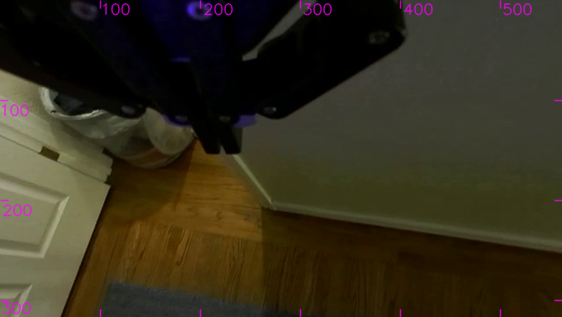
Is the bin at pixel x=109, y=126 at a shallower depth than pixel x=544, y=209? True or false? False
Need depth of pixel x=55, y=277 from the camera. Approx. 145.7 centimetres
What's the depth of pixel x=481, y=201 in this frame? Approx. 80.9 centimetres
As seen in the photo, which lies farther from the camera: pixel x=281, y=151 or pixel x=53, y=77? Pixel x=281, y=151
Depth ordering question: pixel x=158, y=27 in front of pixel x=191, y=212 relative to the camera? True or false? True
